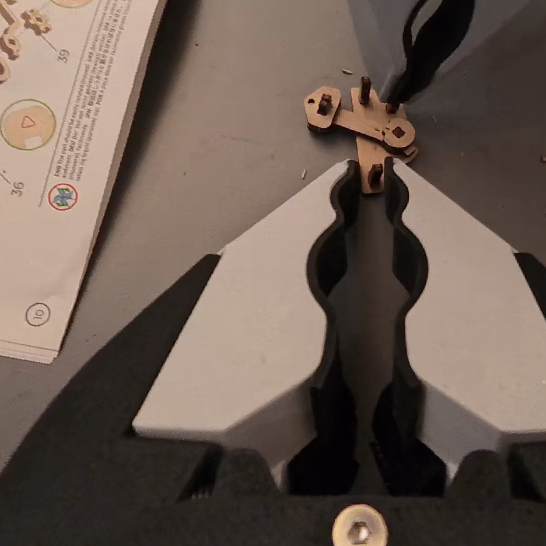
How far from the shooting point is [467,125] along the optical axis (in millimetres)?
148

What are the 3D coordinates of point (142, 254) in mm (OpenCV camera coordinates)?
(-36, -7, 152)

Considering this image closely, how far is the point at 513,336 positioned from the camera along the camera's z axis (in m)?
0.073

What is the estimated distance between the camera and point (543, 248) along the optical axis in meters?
0.141

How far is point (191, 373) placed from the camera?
0.261 ft

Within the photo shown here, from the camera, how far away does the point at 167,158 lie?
0.156 m

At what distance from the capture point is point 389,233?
0.146 m

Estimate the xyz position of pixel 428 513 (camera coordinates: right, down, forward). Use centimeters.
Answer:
(1.8, 2.6, 5.4)

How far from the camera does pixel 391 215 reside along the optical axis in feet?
0.407

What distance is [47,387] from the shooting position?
149 mm

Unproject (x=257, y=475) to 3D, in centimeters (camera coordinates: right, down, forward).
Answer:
(-0.1, 2.4, 6.4)

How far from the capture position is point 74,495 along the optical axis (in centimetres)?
6.9
